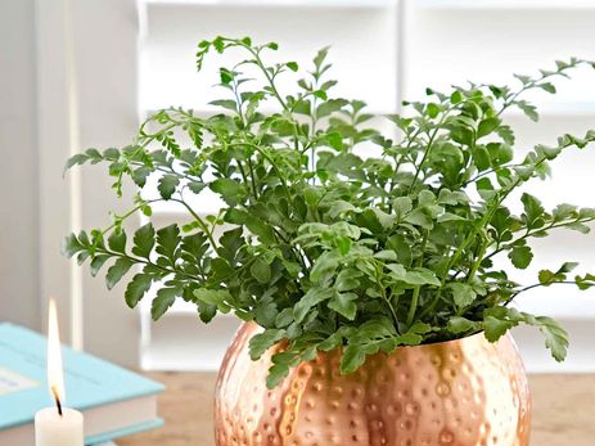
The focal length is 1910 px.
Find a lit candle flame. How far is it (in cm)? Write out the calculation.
Position in the image: (54, 357)
Edge pixels: (50, 300), (61, 414)
Apparent span = sqrt((61 - 50)**2 + (414 - 300)**2) = 115 px
True span ~ 4.8 cm
Depth = focal length * true span / apparent span = 1910 * 4.8 / 115 = 79.7 cm
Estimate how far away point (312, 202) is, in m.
0.862
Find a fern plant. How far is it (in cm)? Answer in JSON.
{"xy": [342, 212], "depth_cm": 81.6}
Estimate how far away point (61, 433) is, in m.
0.800
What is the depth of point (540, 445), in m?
1.149
